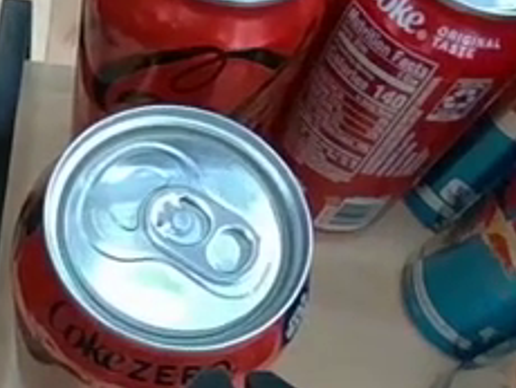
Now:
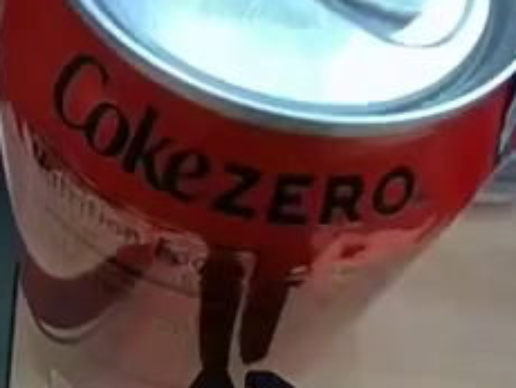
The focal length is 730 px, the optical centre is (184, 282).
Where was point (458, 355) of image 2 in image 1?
[306, 339]
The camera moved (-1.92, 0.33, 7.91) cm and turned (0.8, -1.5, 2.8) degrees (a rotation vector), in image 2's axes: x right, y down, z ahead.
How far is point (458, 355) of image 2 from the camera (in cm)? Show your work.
Match in image 1: (306, 339)
Lens distortion: small
With the camera's turn undone = (306, 339) rotated by (-0.8, 1.5, -2.8) degrees = (329, 343)
Disparity in x = 329 - 458 = -129 px
Pixels from centre = 329 - 184 = 145 px
Depth = (focal length * move right - pixels from centre * move ahead) / disparity = (730 * (-1.92) - 145 * 7.91) / (-129) = (-1401.6 - 1146.95) / (-129) = -2548.55 / (-129) = 19.8 cm
